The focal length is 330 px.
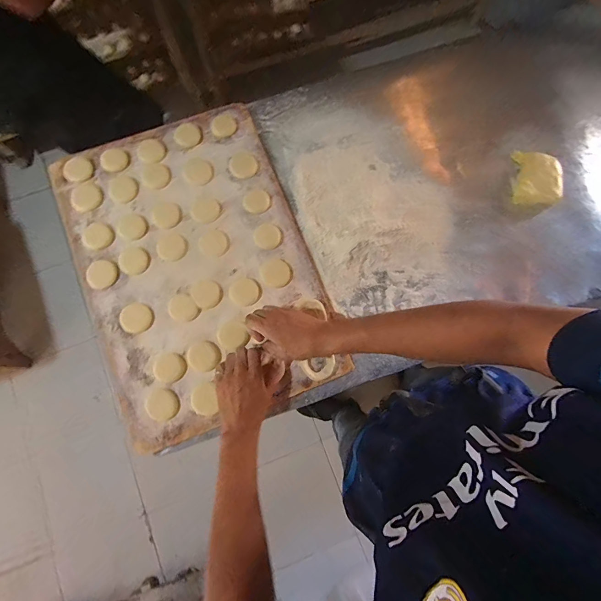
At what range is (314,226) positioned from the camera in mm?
662

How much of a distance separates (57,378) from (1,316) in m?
0.353

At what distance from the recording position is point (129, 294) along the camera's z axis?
0.637m

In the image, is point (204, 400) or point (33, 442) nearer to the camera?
point (204, 400)

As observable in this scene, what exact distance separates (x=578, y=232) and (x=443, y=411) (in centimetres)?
51.3

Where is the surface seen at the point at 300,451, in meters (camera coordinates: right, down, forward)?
(0.001, 0.688, 1.509)

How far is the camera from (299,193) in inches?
26.61

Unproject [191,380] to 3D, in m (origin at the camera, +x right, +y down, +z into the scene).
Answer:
(-0.200, 0.147, 0.611)

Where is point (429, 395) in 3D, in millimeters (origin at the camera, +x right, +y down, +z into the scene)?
(201, 148, 519)

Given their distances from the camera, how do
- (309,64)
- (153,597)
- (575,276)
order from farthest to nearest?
(309,64)
(153,597)
(575,276)

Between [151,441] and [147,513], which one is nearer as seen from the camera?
[151,441]

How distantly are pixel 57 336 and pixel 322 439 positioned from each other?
1.350 m

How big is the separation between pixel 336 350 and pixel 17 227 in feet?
6.284

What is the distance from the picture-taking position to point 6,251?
1.511 metres

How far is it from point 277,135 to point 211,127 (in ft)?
0.451

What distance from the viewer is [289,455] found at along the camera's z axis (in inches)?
59.43

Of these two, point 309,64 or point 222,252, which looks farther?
point 309,64

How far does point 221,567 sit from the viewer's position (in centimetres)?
38.6

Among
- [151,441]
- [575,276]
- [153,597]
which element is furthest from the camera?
[153,597]

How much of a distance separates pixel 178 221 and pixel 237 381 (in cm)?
33.9

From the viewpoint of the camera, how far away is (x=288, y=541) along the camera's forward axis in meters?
1.409

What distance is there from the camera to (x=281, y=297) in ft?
2.097

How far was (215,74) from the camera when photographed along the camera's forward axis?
4.991 feet
